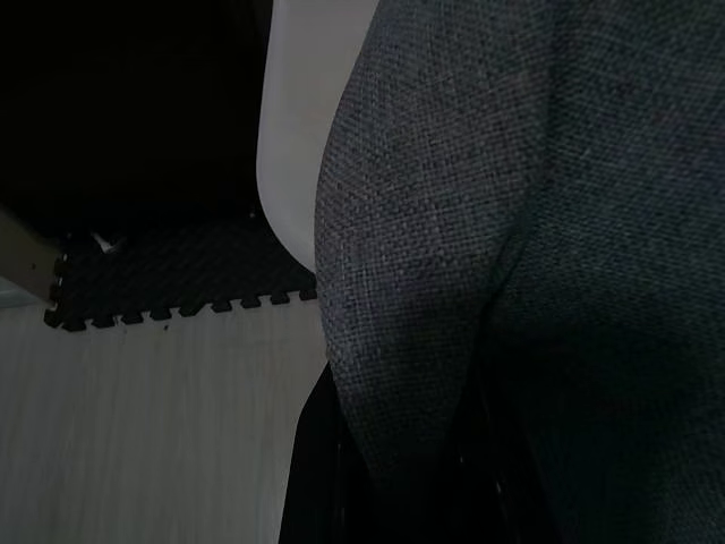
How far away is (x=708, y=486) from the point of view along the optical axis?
88 millimetres

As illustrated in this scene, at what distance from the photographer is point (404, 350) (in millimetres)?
64

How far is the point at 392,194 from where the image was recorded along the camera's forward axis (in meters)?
0.067

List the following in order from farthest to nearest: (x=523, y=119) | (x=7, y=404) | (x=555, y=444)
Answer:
(x=7, y=404), (x=555, y=444), (x=523, y=119)

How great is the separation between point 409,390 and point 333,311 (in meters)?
0.016

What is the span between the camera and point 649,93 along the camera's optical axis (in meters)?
0.065

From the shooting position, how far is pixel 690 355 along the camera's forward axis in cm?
7.8

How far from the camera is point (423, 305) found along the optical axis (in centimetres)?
6.4

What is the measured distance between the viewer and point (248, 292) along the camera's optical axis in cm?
85.1

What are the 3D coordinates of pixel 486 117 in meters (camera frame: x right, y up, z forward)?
(0.017, 0.021, 0.063)

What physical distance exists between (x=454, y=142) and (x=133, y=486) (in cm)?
87.1

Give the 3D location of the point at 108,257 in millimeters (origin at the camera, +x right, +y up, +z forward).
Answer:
(-500, 21, 894)

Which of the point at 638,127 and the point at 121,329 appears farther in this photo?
the point at 121,329

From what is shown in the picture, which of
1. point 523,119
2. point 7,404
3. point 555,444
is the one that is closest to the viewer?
point 523,119

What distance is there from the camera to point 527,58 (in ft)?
0.206

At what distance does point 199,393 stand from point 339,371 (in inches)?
31.70

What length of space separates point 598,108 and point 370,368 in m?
0.050

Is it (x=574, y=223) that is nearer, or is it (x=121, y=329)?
(x=574, y=223)

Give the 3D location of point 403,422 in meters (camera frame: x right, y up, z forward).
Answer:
(0.006, -0.022, 0.065)

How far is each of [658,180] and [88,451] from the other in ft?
3.044

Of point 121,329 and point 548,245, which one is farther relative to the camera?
point 121,329

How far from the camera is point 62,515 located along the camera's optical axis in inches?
29.02

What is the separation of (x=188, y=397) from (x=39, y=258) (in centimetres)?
39.3
